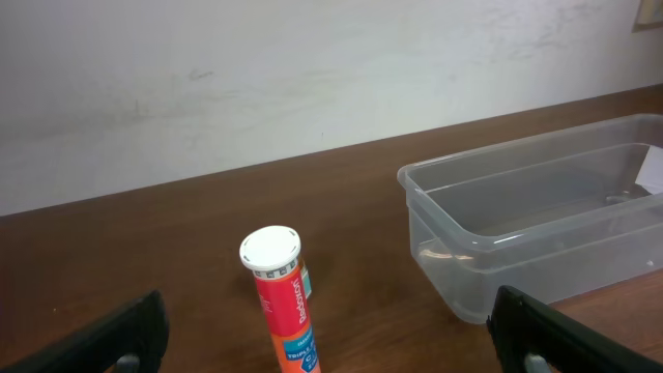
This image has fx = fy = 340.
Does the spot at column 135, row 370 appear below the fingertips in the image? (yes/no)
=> Yes.
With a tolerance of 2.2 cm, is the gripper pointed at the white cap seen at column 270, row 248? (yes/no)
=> No.
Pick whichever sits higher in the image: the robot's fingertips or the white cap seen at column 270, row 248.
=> The white cap seen at column 270, row 248.
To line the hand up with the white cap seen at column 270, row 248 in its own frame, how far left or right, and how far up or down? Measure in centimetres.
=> 3 to the left, 4 down
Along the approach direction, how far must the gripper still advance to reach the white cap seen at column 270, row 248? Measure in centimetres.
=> 8
